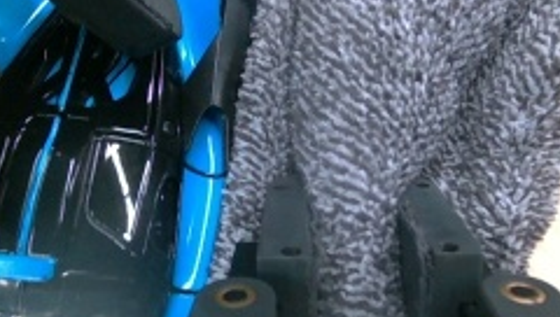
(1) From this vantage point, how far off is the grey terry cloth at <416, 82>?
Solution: 85 millimeters
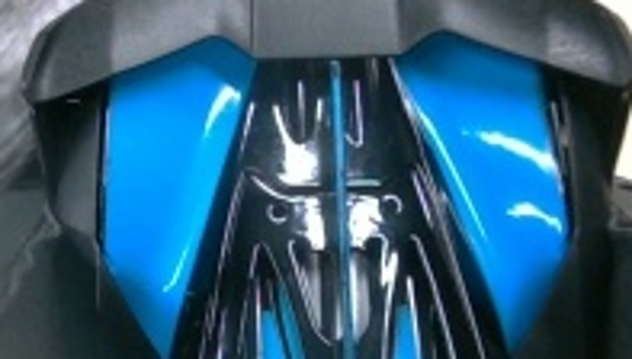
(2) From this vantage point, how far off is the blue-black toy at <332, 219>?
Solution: 75 millimeters
